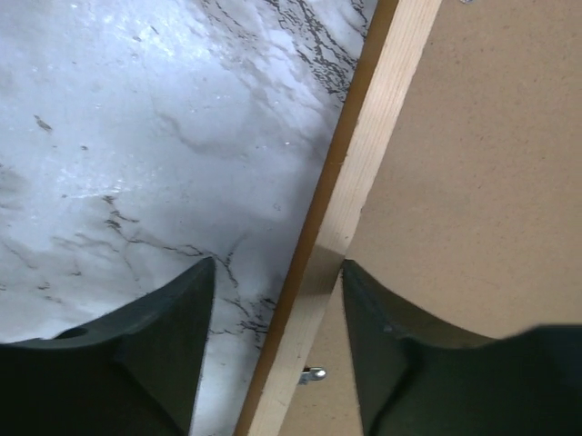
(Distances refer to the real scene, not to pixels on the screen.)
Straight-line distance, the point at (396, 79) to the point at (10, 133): 13.7 cm.
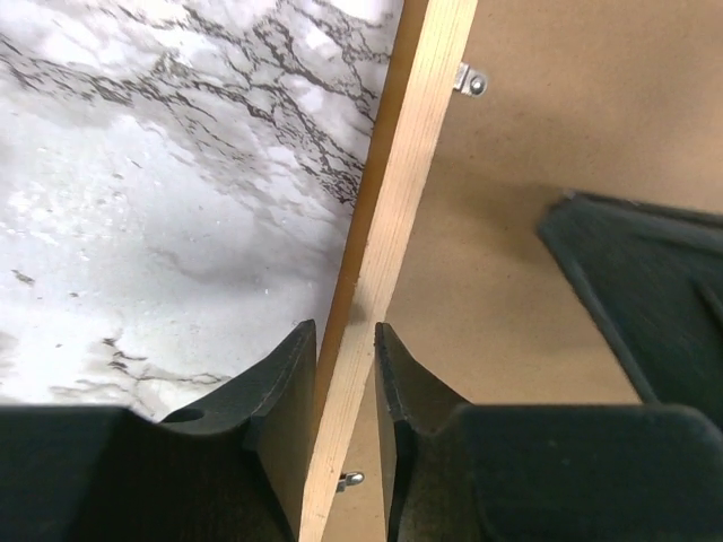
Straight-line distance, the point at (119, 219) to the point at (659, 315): 15.5 cm.
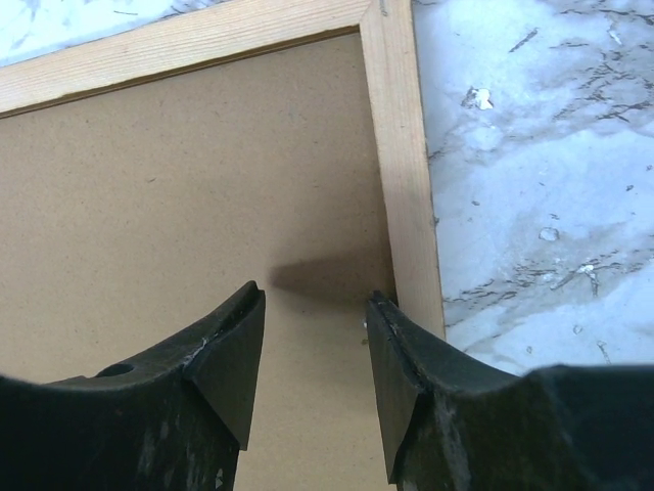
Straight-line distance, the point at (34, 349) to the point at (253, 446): 12.9 cm.
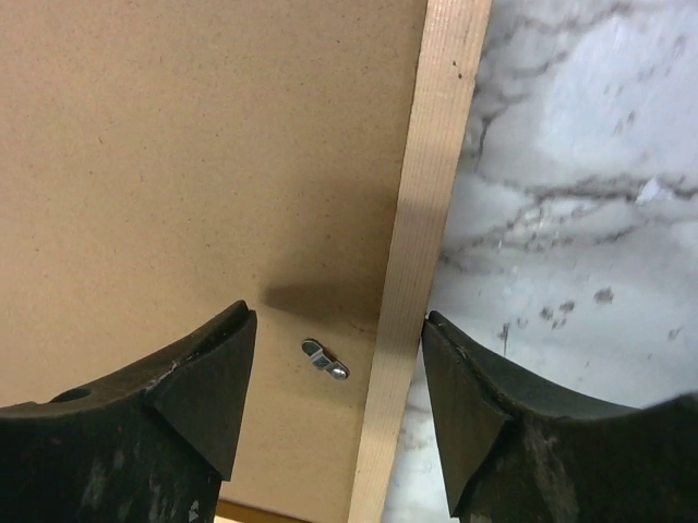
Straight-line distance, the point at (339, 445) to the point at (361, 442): 1.8 cm.
